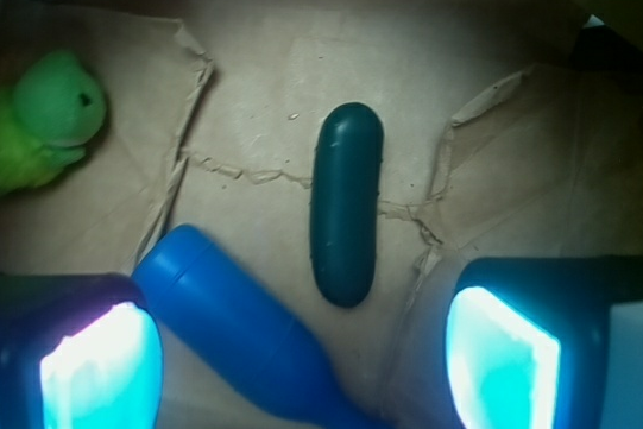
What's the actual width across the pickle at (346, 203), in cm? ~2.4 centimeters
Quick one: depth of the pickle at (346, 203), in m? ~0.137 meters
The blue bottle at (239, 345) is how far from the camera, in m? ~0.130 meters
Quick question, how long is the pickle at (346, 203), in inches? ~2.8 inches
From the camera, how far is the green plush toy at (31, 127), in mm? ~143 millimeters
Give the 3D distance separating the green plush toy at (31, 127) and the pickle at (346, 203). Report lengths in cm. ~12.0 centimeters
